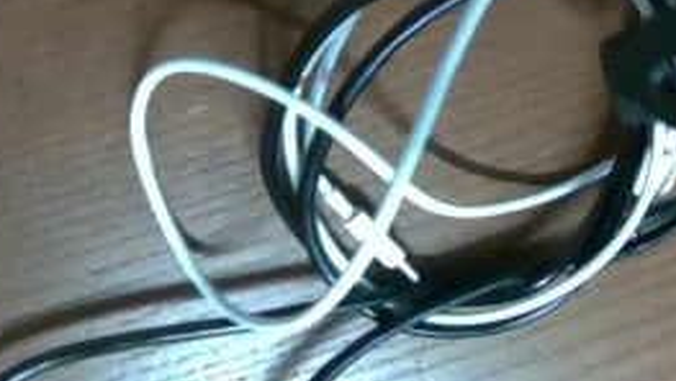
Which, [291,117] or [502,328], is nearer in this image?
[291,117]

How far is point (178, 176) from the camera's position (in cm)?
20.9

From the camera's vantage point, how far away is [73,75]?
7.93 inches

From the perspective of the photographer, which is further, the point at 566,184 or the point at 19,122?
the point at 566,184

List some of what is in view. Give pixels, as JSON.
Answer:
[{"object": "black cable", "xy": [8, 374]}, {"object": "white cable", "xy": [461, 37]}]

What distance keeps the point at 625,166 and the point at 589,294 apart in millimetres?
41

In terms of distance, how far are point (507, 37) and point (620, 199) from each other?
53mm

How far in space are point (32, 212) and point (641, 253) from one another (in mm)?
160

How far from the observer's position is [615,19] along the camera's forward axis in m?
0.217

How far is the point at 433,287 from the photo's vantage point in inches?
8.75

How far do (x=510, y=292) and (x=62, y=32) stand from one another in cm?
12.6

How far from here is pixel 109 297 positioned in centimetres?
21.2

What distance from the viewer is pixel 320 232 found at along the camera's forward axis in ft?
0.678

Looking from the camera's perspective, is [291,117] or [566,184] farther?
[566,184]

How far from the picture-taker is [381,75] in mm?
211

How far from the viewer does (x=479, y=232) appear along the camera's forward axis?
0.731 feet

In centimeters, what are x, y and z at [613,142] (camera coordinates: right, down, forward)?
(7.6, -1.3, 22.4)

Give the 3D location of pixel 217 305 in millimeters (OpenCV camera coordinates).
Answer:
(-29, 28, 211)
